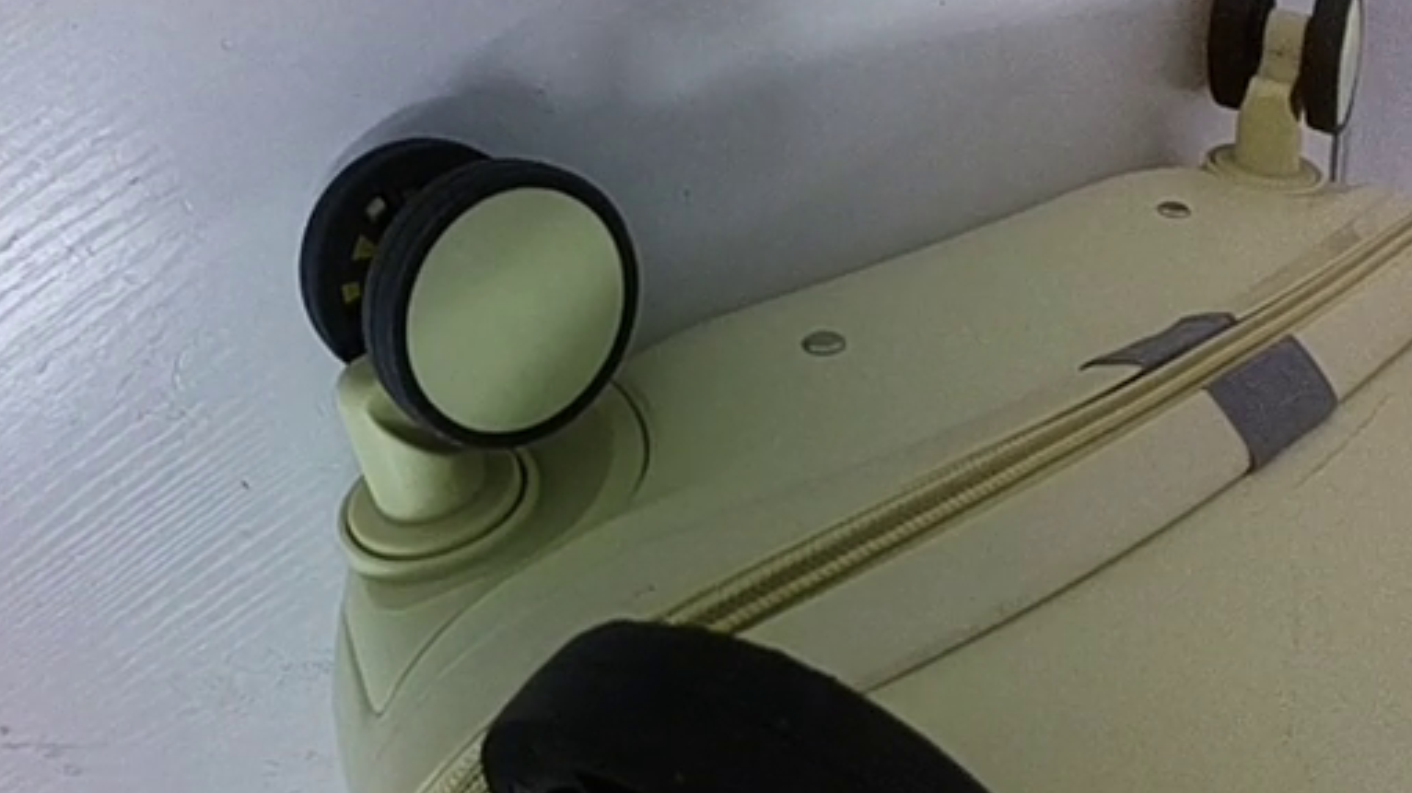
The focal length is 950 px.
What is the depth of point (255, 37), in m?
0.168
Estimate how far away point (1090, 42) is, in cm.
26.0
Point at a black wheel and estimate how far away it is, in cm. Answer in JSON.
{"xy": [360, 200], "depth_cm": 18.1}
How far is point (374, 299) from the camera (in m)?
0.162
